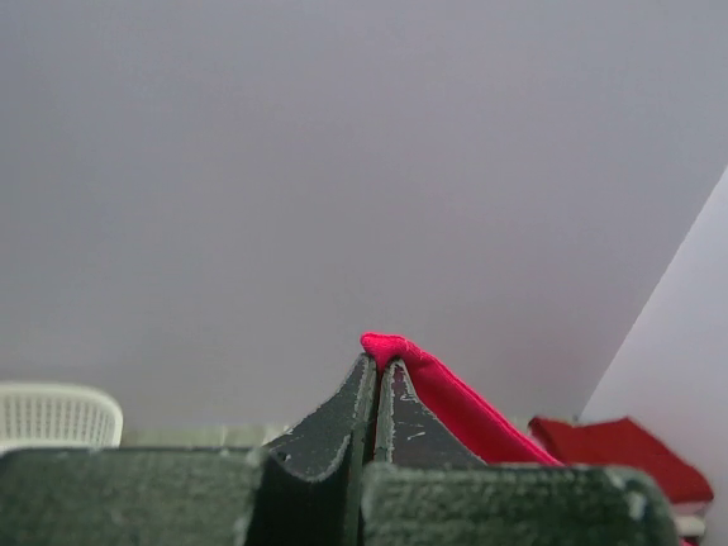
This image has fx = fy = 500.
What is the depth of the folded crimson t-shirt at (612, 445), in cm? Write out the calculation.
Physical span ≈ 32.5 cm
Edges: (536, 417), (708, 481)
Span in the image = √((708 - 536)² + (481 - 417)²) = 184 px
Depth = focal length · physical span / span in the image = 500 · 32.5 / 184 = 88.3 cm
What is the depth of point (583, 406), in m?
1.147
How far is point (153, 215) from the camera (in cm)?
61.3
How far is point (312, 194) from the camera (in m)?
0.666
